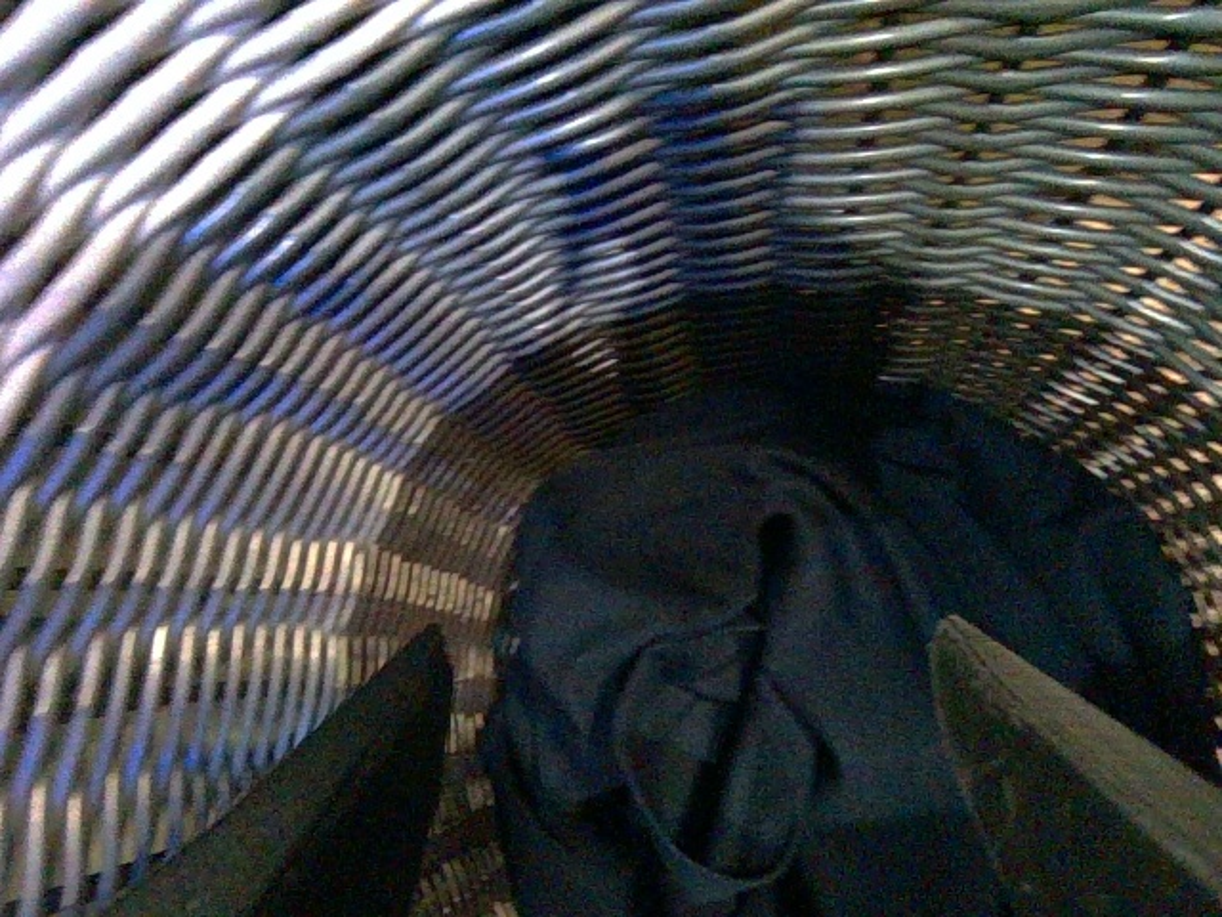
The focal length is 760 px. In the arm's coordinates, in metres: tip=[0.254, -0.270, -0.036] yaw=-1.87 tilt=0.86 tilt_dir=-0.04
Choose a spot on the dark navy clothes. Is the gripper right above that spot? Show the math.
Dark navy clothes: pixel (802, 652)
Spot straight below the gripper: (770, 675)
Error right in the image ~ 0.011 m
Error up in the image ~ 0.006 m
Image right, in the arm's axes = (cos(yaw), sin(yaw)) = (cos(-1.87), sin(-1.87)) = (-0.295, -0.956)
Image up, in the arm's axes = (-sin(yaw), cos(yaw)) = (0.956, -0.295)
Move = error right * image right + error up * image up = 0.011 * (-0.295, -0.956) + 0.006 * (0.956, -0.295) = (0.002, -0.012) m
Target = tip + move = (0.254, -0.270) + (0.002, -0.012) = (0.256, -0.282) m
Distance to move = sqrt(0.002**2 + (-0.012)**2) = 0.012 m
Lined up (within 0.02 m)? 0.012 < 0.02, so yes
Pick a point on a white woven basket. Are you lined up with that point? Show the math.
White woven basket: pixel (289, 383)
Spot straight below the gripper: (770, 675)
Error right in the image ~ -0.113 m
Error up in the image ~ 0.071 m
Image right, in the arm's axes = (cos(yaw), sin(yaw)) = (cos(-1.87), sin(-1.87)) = (-0.295, -0.956)
Image up, in the arm's axes = (-sin(yaw), cos(yaw)) = (0.956, -0.295)
Move = error right * image right + error up * image up = -0.113 * (-0.295, -0.956) + 0.071 * (0.956, -0.295) = (0.101, 0.087) m
Target = tip + move = (0.254, -0.270) + (0.101, 0.087) = (0.355, -0.183) m
Distance to move = sqrt(0.101**2 + 0.087**2) = 0.133 m
Lined up (within 0.02 m)? 0.133 >= 0.02, so no
